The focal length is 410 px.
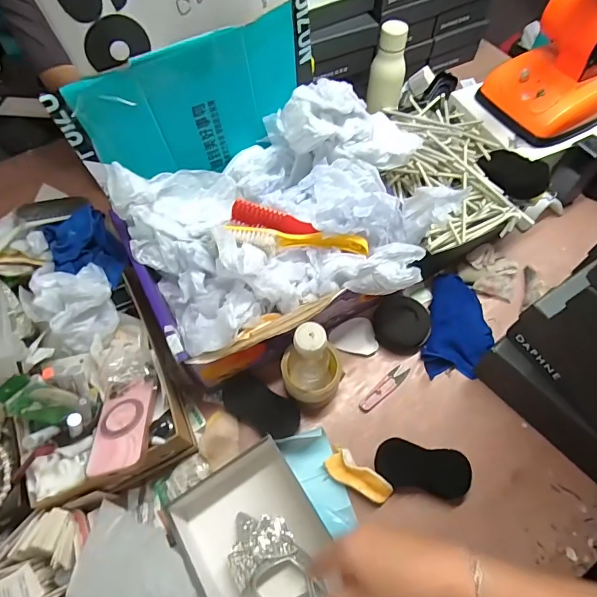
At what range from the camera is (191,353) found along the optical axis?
53.7 cm

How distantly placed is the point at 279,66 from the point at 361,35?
366mm

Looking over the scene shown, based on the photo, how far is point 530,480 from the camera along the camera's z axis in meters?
0.596

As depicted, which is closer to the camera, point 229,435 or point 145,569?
point 145,569

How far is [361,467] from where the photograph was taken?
1.895 feet

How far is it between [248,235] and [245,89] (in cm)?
20.3

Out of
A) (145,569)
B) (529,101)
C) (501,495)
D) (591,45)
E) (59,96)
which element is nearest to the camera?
(145,569)

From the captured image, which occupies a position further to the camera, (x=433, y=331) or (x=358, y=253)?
(x=433, y=331)

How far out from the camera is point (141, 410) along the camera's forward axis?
1.760ft

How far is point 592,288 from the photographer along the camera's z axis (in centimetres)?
41.9

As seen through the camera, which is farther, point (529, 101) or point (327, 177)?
point (529, 101)

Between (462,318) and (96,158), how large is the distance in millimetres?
609

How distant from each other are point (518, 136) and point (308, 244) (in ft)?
1.492

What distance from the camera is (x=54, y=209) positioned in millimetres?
641

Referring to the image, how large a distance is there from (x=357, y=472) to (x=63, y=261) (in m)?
0.532

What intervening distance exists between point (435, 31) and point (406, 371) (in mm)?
762

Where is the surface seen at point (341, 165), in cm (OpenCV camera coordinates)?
(6.6, -20.3, 62.8)

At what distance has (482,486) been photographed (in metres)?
0.589

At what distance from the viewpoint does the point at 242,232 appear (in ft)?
1.948

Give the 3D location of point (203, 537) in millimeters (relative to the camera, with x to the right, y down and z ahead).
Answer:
(-129, 324, 556)

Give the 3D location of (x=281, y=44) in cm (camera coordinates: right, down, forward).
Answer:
(-2.4, -34.8, 56.3)

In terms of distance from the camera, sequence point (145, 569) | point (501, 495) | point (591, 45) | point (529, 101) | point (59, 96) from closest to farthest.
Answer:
point (145, 569) < point (59, 96) < point (501, 495) < point (591, 45) < point (529, 101)

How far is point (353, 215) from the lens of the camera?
0.577 m
